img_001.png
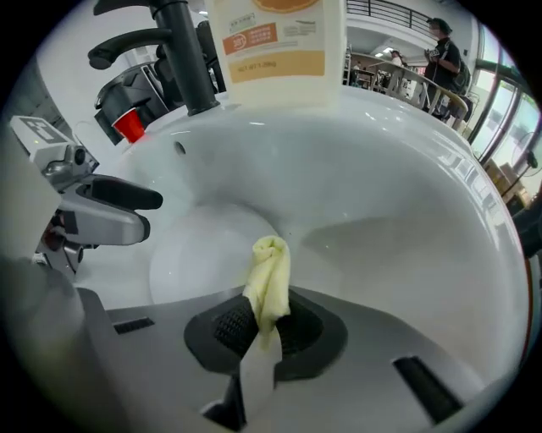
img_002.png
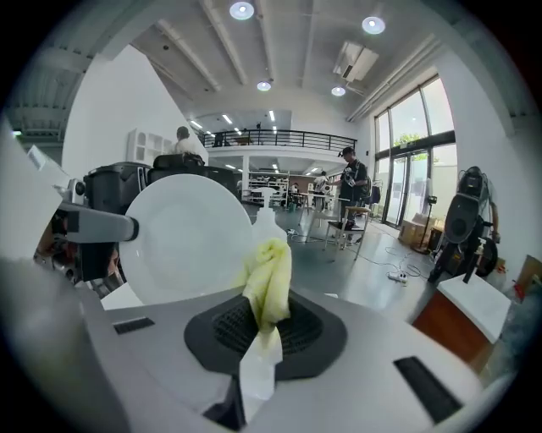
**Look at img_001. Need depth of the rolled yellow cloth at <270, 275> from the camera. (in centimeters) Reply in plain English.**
The z-distance from the camera to the rolled yellow cloth at <270, 275> is 9.1 centimetres.

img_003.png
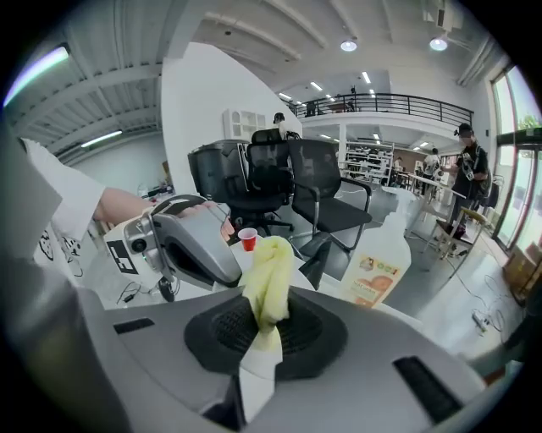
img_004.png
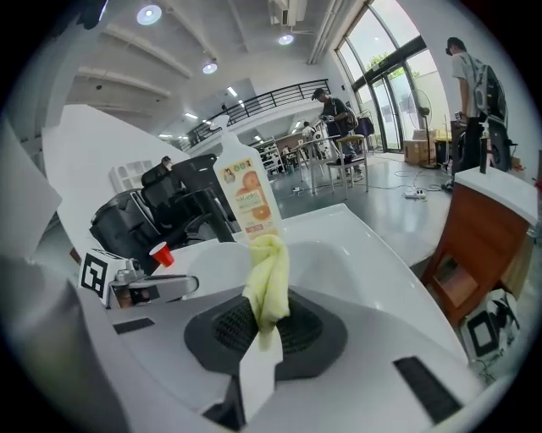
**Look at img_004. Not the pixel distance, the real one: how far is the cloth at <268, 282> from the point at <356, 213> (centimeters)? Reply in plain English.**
The distance separating the cloth at <268, 282> and the point at <356, 213> is roughly 133.6 centimetres.

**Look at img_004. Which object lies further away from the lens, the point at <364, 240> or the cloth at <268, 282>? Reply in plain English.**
Of the two, the point at <364, 240> and the cloth at <268, 282>, the farther is the point at <364, 240>.

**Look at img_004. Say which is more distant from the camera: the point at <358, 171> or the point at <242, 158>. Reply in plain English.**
As for the point at <358, 171> and the point at <242, 158>, the farther away is the point at <358, 171>.

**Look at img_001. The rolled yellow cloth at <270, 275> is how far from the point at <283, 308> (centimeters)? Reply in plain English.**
Taking depth into account, the point at <283, 308> and the rolled yellow cloth at <270, 275> are 2.6 centimetres apart.

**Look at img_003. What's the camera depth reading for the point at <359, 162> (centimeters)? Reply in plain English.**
The z-distance from the camera to the point at <359, 162> is 409.2 centimetres.

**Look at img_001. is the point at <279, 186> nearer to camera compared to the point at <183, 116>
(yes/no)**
yes

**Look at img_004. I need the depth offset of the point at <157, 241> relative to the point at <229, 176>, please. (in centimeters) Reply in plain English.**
The point at <157, 241> is more remote from the camera than the point at <229, 176> by 65.0 centimetres.

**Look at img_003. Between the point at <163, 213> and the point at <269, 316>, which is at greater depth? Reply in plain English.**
Of the two, the point at <163, 213> and the point at <269, 316>, the farther is the point at <163, 213>.

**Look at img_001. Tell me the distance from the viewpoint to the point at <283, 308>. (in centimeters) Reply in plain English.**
Judging by eye, the point at <283, 308> is 7.4 centimetres from the camera.

